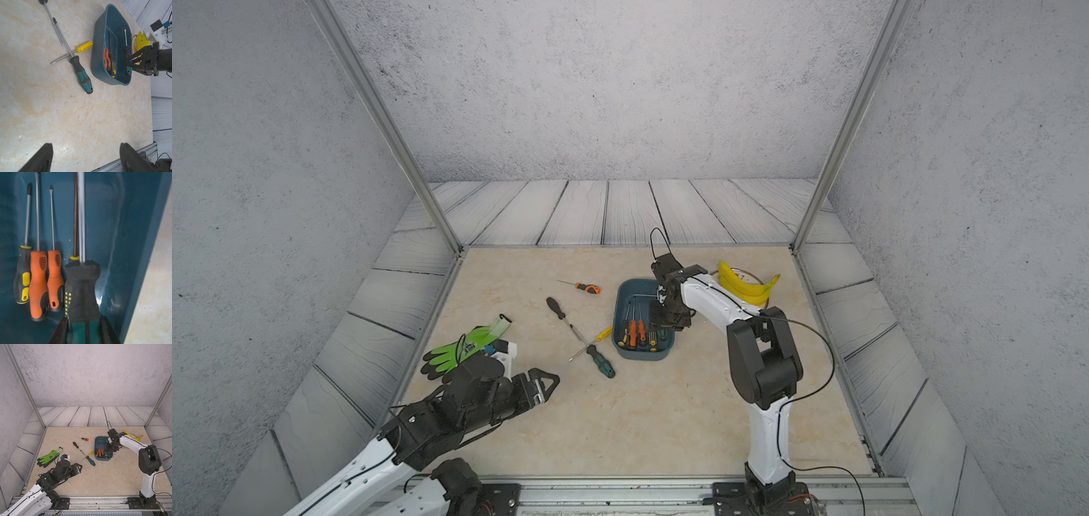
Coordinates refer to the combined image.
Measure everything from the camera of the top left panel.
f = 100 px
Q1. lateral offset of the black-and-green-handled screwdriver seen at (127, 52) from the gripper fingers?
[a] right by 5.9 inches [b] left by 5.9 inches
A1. a

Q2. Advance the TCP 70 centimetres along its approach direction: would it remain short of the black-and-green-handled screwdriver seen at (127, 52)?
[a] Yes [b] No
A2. b

